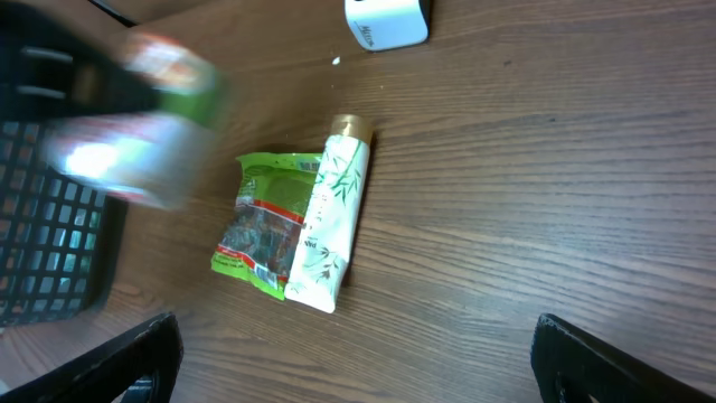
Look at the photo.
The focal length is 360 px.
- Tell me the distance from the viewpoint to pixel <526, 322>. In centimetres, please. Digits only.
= 30.3
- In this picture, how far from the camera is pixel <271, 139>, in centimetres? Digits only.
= 51.5
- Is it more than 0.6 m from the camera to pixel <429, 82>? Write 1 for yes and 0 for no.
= 0
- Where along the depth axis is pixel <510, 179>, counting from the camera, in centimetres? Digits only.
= 33.9
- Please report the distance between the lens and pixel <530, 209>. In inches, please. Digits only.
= 12.8
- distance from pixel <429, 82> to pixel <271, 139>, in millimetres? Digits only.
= 233
